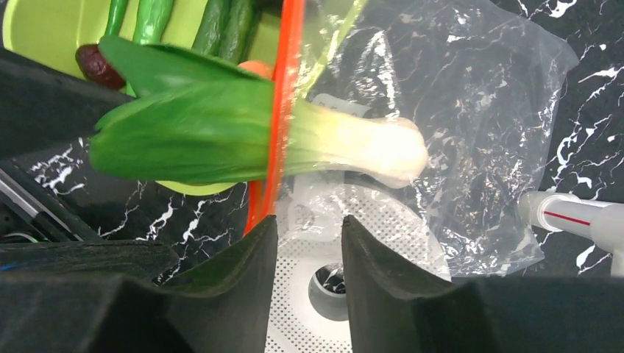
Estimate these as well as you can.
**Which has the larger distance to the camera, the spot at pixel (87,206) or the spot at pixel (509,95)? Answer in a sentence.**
Comparing the spot at pixel (509,95) and the spot at pixel (87,206), the more distant object is the spot at pixel (87,206).

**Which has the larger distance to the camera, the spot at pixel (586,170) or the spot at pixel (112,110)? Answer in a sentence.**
Comparing the spot at pixel (112,110) and the spot at pixel (586,170), the more distant object is the spot at pixel (586,170).

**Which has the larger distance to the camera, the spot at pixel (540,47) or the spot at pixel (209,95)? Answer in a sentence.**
Comparing the spot at pixel (209,95) and the spot at pixel (540,47), the more distant object is the spot at pixel (540,47).

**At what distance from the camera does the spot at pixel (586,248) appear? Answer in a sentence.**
Along the camera's viewing axis, the spot at pixel (586,248) is 325 millimetres out.

